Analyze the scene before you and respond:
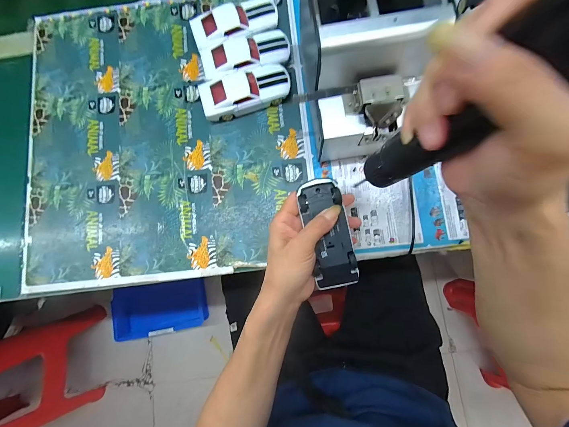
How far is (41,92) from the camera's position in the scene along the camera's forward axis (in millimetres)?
400

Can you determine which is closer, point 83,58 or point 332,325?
point 83,58

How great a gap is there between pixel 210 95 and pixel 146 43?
0.167m

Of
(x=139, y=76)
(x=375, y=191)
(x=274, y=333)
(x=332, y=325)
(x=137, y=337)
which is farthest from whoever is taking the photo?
(x=137, y=337)

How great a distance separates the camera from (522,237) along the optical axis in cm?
16.1

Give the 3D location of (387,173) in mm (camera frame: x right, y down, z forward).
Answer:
(86, -34, 208)

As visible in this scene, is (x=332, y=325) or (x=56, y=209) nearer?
(x=56, y=209)

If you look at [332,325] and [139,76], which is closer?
[139,76]

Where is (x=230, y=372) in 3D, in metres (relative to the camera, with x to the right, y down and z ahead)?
(-0.066, 0.194, 0.302)

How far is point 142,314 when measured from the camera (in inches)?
41.86

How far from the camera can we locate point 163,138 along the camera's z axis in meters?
0.377

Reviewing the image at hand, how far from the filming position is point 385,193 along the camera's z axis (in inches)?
13.69

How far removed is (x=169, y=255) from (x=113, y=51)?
1.140 feet

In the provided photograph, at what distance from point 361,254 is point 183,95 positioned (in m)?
0.359

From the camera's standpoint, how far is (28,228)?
37.6 cm

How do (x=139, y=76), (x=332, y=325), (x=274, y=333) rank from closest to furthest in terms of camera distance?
(x=274, y=333)
(x=139, y=76)
(x=332, y=325)

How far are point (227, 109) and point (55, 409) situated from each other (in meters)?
1.260

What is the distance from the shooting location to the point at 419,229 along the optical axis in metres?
0.337

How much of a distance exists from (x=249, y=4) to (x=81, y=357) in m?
1.330

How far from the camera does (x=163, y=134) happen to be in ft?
1.240

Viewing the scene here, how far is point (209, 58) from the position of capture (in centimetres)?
35.9

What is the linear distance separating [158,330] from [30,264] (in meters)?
0.758

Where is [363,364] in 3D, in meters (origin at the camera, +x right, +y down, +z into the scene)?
(0.141, 0.267, 0.439)
